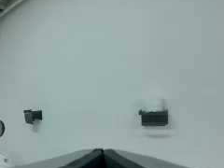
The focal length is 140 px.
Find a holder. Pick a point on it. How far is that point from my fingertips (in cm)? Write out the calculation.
Where the fingertips would meet: pixel (89, 147), depth ≈ 10.7 cm
Holder: pixel (153, 119), depth ≈ 82.0 cm
Forward = object depth − fingertip depth = 82.0 − 10.7 = 71.3 cm
Right of the fingertips ≈ 34.7 cm
Down from the fingertips ≈ 17.9 cm
Distance = √(forward² + right² + down²) = √(71.3² + 34.7² + 17.9²) = 81.3 cm
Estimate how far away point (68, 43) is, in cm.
123.9
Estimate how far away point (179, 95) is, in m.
0.79
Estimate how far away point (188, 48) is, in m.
0.78
